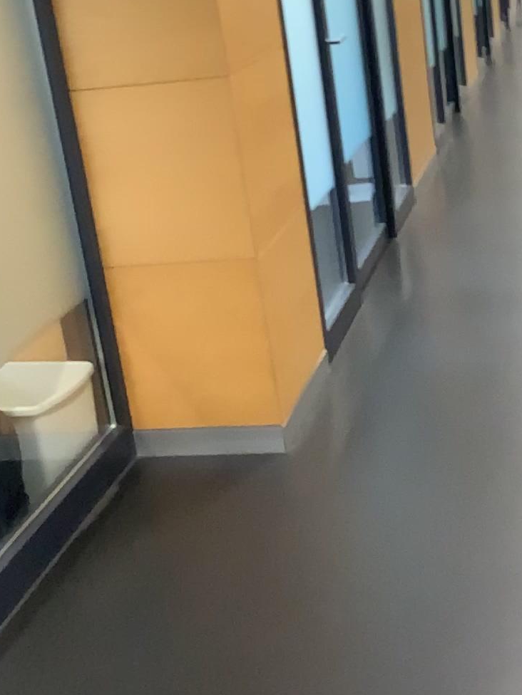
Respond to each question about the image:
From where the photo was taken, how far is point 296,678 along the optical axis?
7.56ft

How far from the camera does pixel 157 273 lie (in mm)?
3159

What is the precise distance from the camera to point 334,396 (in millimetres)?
3582

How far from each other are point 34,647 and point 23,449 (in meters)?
0.68

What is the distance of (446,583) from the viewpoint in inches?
99.8

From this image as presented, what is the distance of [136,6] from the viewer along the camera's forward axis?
2884mm

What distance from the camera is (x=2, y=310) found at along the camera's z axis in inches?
111

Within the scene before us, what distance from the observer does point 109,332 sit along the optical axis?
330 cm

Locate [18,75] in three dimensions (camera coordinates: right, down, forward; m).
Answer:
(-0.65, -0.73, 3.05)

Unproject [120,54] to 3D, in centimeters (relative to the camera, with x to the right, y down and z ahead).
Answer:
(-37, -76, 294)

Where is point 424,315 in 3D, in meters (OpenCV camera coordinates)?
(0.60, -0.11, 4.16)

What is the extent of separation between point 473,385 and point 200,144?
46.7 inches

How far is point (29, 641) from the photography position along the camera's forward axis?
257 cm

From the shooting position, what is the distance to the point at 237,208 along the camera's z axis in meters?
3.06

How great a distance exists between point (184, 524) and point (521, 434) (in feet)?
3.15
